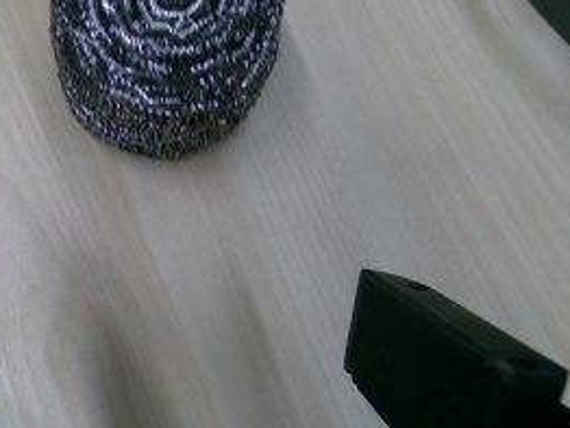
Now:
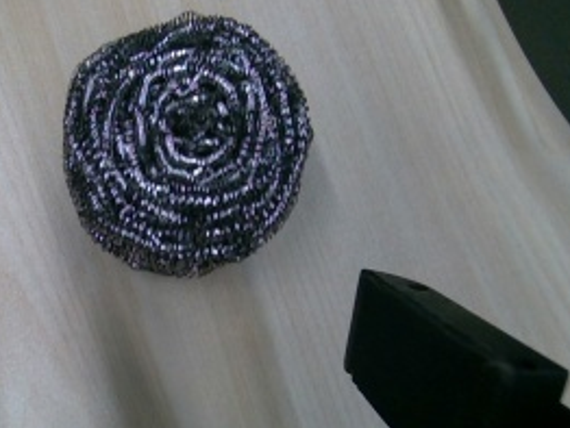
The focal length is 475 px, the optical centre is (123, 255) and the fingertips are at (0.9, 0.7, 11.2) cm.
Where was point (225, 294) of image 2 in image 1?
[212, 178]
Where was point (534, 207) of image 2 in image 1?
[503, 81]
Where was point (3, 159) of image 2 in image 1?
out of view
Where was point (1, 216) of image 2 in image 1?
out of view
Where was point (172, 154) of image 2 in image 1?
[154, 8]
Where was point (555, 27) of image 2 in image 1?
out of view
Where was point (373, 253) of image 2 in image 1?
[354, 133]
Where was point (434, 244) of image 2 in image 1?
[412, 121]
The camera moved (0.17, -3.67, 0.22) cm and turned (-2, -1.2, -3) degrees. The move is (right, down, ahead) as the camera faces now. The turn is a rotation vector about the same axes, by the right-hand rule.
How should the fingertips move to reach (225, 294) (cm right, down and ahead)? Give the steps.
Same point in image 1: (212, 178)
Lens distortion: small
Corrected for the turn = (212, 178) rotated by (2, 1.2, 3) degrees = (227, 166)
Parallax in y = 166 - 294 = -128 px
Pixels from centre = 166 - 255 = -89 px
Depth = (focal length * move down - pixels from centre * move ahead) / parallax = (475 * (-3.67) - (-89) * 0.22) / (-128) = (-1743.25 - (-19.58)) / (-128) = -1723.67 / (-128) = 13.5 cm
Right of the camera = (x - centre x) * depth / focal length = (225 - 123) * 13.5 / 475 = 2.9 cm
Down from the camera = (y - centre y) * depth / focal length = (294 - 255) * 13.5 / 475 = 1.1 cm
From the fingertips = (right, down, depth) - fingertips = (2.9, 1.1, 13.5) - (0.9, 0.7, 11.2) = (2.0, 0.4, 2.3) cm
Is that point where the fingertips would close? no
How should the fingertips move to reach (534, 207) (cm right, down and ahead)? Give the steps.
Same point in image 1: (503, 81)
Lens distortion: small
Corrected for the turn = (503, 81) rotated by (2, 1.2, 3) degrees = (534, 80)
Parallax in y = 80 - 207 = -127 px
Pixels from centre = 80 - 255 = -175 px
Depth = (focal length * move down - pixels from centre * move ahead) / parallax = (475 * (-3.67) - (-175) * 0.22) / (-127) = (-1743.25 - (-38.5)) / (-127) = -1704.75 / (-127) = 13.4 cm
Right of the camera = (x - centre x) * depth / focal length = (534 - 123) * 13.4 / 475 = 11.6 cm
Down from the camera = (y - centre y) * depth / focal length = (207 - 255) * 13.4 / 475 = -1.4 cm
From the fingertips = (right, down, depth) - fingertips = (11.6, -1.4, 13.4) - (0.9, 0.7, 11.2) = (10.7, -2.1, 2.2) cm
Is that point where the fingertips would close? no
